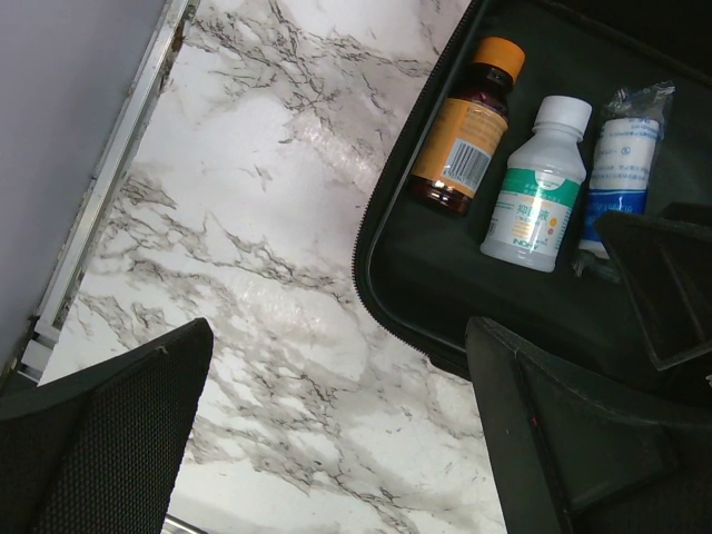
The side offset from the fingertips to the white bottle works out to 11.4 centimetres right.
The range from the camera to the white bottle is 24.8 centimetres.
